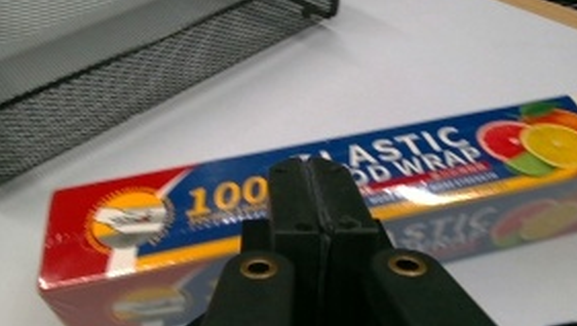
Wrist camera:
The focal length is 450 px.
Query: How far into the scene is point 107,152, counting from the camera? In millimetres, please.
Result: 289 mm
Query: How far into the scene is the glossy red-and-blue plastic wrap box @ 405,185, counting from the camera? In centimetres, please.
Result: 20.2 cm
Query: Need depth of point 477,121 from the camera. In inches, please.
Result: 9.1 in
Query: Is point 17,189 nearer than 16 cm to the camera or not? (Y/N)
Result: N
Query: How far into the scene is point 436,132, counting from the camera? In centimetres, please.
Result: 22.7 cm
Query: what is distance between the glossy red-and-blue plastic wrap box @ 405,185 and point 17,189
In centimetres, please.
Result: 22.9 cm
